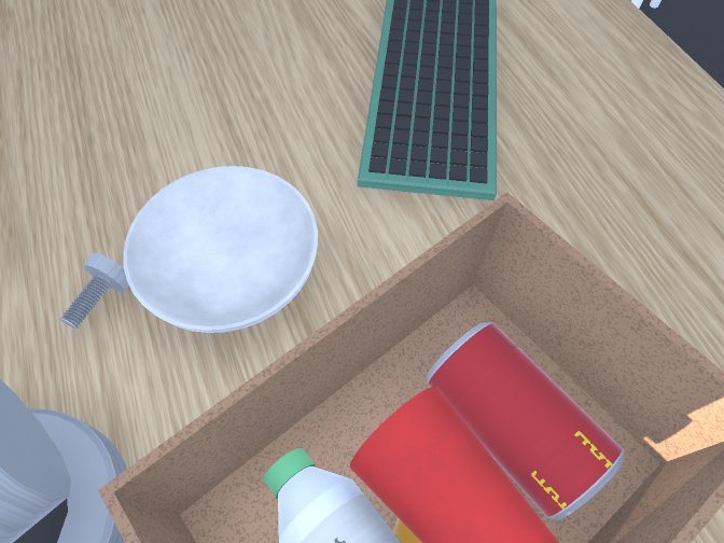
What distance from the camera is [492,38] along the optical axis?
0.603 metres

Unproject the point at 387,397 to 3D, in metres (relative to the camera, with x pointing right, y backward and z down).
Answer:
(0.019, -0.410, 0.097)

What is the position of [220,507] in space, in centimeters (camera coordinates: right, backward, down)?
(-9.9, -36.9, 16.5)

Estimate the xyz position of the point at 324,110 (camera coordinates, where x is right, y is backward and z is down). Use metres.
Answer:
(-0.040, -0.564, -0.171)

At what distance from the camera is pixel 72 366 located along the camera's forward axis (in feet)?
1.382

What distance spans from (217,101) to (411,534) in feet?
1.516

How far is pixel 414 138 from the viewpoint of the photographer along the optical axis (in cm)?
52.3

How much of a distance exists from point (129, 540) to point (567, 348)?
1.022ft

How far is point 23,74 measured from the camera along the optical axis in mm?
587

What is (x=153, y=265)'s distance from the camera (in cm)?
44.6

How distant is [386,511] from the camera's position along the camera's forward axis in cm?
37.1

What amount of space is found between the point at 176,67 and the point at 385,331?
0.414 m

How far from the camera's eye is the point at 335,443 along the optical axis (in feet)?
1.288

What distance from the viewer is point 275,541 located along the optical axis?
360mm

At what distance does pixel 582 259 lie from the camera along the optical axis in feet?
1.105

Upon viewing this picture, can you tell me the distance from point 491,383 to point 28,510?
266 mm

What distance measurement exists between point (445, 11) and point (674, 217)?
339 millimetres
